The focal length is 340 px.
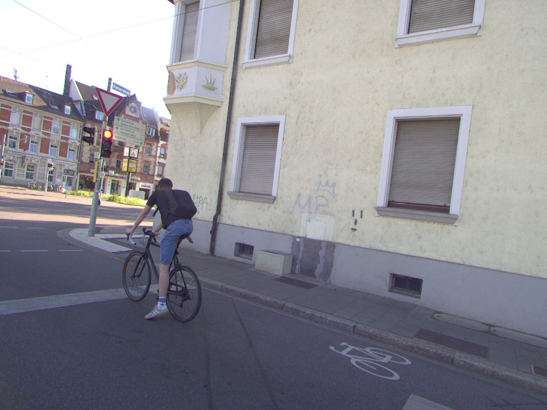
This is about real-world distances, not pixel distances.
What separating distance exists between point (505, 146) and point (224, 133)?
6.58 meters

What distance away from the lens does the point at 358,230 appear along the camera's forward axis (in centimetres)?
692

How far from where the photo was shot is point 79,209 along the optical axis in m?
20.7

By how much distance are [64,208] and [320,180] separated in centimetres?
1749

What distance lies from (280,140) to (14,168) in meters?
56.0

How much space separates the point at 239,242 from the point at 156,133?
6537cm

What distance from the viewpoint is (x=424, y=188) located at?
636 centimetres

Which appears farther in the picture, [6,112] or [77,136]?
[77,136]

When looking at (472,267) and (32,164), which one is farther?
(32,164)

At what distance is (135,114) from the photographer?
208 ft

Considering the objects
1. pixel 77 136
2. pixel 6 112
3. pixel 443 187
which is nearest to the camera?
pixel 443 187

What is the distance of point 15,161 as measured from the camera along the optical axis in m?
50.2

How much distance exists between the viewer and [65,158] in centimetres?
5526

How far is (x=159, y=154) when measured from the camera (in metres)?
68.7

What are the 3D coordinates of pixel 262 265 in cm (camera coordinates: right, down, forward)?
(-25, 132, 765)

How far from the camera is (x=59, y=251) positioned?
7924 millimetres

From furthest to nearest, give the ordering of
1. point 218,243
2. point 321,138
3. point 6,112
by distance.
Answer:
point 6,112 > point 218,243 > point 321,138

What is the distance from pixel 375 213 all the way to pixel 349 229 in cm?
64

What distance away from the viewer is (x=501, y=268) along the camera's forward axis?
541 cm

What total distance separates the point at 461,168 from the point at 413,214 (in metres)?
1.14

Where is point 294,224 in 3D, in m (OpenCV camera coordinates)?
(0.50, 0.45, 7.83)

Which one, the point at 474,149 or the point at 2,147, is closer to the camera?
the point at 474,149

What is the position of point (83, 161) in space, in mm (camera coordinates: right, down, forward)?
(-30858, -6727, 57411)
